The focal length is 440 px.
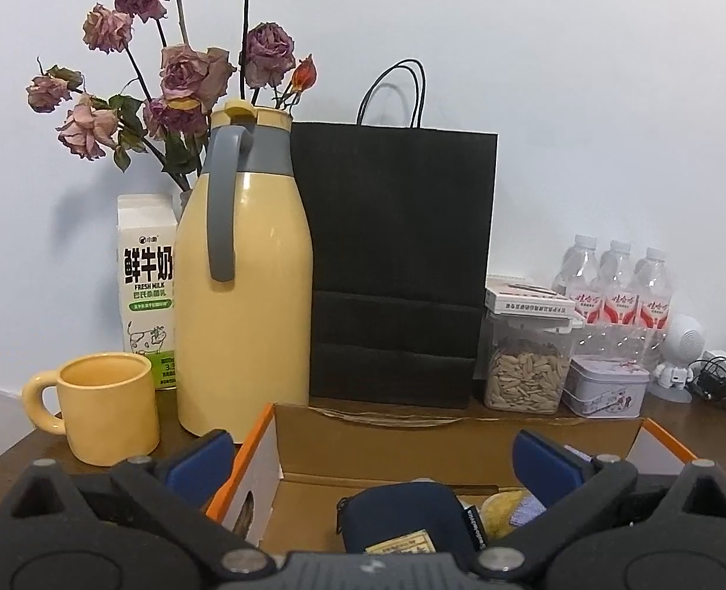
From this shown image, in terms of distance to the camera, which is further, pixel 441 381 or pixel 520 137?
pixel 520 137

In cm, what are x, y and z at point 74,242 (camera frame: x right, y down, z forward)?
(-49.5, -9.8, 63.3)

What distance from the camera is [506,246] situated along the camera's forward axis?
594 millimetres

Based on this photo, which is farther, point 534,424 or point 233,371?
point 233,371

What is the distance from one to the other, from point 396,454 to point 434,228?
10.28 inches

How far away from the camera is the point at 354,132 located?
0.488 m

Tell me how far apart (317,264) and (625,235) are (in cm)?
45.8

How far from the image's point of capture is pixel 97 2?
0.555 m

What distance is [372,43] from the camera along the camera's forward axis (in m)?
0.553

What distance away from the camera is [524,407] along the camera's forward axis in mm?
495

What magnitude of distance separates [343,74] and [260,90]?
17.3 cm

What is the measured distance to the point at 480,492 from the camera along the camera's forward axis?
0.326 metres

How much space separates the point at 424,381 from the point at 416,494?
287 mm

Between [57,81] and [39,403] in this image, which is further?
[57,81]

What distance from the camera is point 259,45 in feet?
1.266

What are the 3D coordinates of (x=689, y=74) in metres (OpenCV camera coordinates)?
(0.540, -0.384, 0.512)

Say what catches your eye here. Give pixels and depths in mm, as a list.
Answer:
- yellow flask [245, 297]: 363 mm
- navy zip pouch [407, 513]: 209 mm
- small printed card [404, 543]: 182 mm

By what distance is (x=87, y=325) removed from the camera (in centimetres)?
65.5
